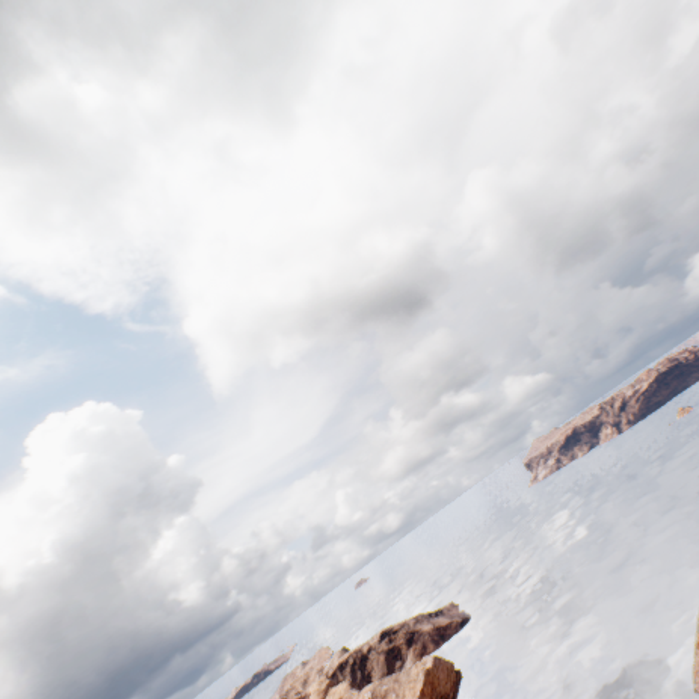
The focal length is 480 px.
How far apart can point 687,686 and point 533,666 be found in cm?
2904

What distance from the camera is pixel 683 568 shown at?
69.0 metres

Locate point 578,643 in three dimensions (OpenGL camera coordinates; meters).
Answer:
(34.57, -44.45, -68.83)

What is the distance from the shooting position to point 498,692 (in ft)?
234

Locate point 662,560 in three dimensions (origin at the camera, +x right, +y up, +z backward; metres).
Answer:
(51.35, -34.99, -75.57)

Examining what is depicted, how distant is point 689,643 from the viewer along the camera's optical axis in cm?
5291

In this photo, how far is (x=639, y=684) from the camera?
5214 cm

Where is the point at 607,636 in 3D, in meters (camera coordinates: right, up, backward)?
(37.08, -41.33, -65.61)

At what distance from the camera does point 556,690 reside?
6165cm

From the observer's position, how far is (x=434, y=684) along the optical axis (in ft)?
249

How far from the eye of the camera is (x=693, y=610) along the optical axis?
58.0 meters

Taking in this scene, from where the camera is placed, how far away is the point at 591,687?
57366 millimetres

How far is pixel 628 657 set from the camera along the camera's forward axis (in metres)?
57.9
